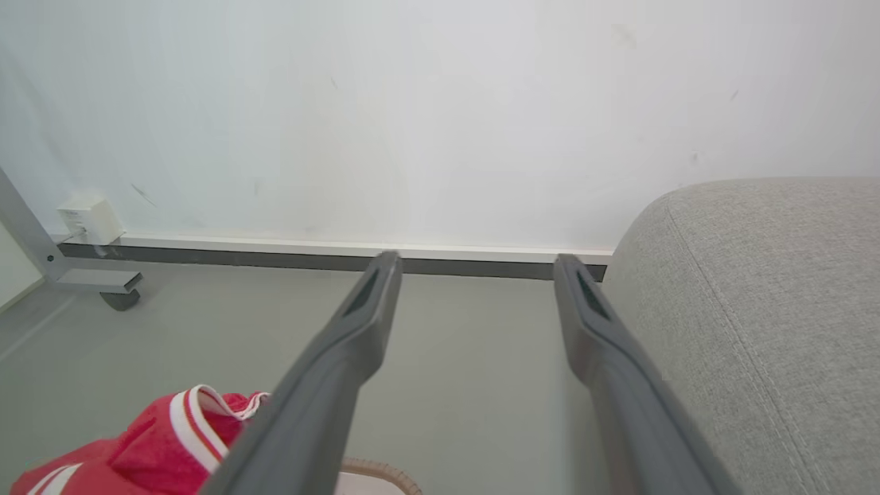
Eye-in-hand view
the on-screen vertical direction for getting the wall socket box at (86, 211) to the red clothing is down
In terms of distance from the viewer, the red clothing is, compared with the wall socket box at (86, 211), closer.
